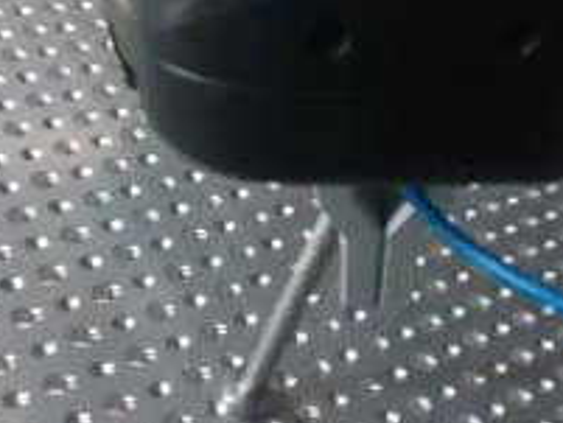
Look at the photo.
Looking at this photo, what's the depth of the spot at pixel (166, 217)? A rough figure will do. 33 cm
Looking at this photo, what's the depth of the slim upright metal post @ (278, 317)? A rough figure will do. 26 cm
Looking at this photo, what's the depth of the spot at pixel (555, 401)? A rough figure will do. 33 cm
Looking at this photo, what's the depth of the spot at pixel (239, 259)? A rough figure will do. 33 cm
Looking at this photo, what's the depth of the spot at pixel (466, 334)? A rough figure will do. 34 cm
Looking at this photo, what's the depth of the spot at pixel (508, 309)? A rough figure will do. 35 cm
